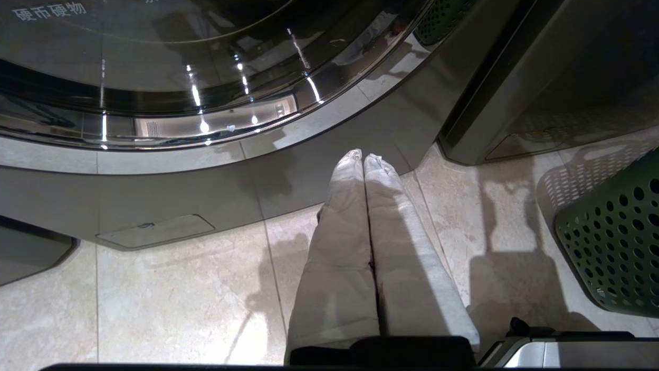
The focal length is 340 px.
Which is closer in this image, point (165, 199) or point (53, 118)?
point (53, 118)

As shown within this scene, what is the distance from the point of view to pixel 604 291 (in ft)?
1.95

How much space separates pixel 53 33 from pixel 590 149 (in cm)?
93.4

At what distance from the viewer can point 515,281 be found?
660mm

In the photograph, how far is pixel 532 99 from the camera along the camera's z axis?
20.05 inches

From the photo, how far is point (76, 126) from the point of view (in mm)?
301

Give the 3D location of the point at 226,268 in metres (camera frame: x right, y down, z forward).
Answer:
(-0.201, 0.161, 0.670)

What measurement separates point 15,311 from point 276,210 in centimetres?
52.4

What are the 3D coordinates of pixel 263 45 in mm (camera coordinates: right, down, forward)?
(-58, -122, 300)

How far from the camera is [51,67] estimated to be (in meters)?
0.26

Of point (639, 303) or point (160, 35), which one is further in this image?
point (639, 303)

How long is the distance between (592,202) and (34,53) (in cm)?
72.1

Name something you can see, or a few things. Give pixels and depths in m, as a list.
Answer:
- laundry basket (621, 236): 0.512 m

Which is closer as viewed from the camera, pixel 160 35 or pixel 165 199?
pixel 160 35

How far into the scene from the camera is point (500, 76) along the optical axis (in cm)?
48.2

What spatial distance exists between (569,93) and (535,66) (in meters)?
0.11

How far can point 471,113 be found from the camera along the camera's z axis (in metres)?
0.59

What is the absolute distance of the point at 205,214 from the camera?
1.855 feet
